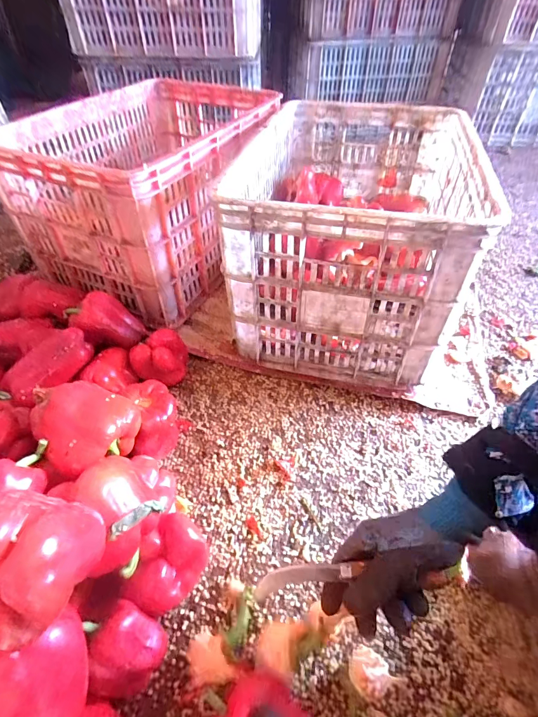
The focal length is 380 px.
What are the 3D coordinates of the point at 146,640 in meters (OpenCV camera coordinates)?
(-0.118, 0.270, 0.360)

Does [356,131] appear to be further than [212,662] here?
Yes

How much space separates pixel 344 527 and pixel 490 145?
4.862 feet

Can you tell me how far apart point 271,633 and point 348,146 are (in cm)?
88.0

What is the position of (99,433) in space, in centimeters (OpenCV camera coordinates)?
(-18.5, 8.2, 40.9)

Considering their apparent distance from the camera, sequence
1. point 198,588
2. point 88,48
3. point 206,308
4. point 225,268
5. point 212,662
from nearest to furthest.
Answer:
point 212,662 < point 198,588 < point 225,268 < point 206,308 < point 88,48

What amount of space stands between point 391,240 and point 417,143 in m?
0.506

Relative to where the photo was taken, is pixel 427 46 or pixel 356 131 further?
pixel 427 46

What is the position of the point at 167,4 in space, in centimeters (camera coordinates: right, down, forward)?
(-27.1, -94.6, 100.5)

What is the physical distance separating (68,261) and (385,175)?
27.46 inches

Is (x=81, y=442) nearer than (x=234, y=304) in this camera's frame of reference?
Yes

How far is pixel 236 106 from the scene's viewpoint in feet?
2.896

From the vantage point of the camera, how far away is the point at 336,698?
376mm

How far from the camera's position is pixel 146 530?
404mm

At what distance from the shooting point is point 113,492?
36.7cm

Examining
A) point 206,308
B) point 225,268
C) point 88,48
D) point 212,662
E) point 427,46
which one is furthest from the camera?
point 427,46

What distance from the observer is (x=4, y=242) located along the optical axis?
2.893 feet

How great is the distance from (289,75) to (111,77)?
688 mm

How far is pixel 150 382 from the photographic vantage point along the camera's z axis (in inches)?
21.16

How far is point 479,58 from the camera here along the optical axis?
1327 mm

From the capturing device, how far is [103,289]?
71.1 centimetres

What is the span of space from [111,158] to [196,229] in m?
0.372

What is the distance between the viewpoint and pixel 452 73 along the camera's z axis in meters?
1.428
